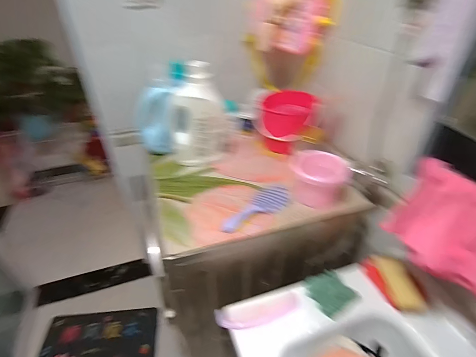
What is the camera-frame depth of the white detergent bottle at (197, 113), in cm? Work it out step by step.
Opposite edges: (198, 60), (202, 164)
Real size across the line of sight ≈ 32.9 cm
Size in the image = √((202 − 198)² + (164 − 60)²) = 104 px
Focal length ≈ 280 px
Distance from the camera = focal length × real size / size in the image = 280 × 32.9 / 104 = 88.6 cm
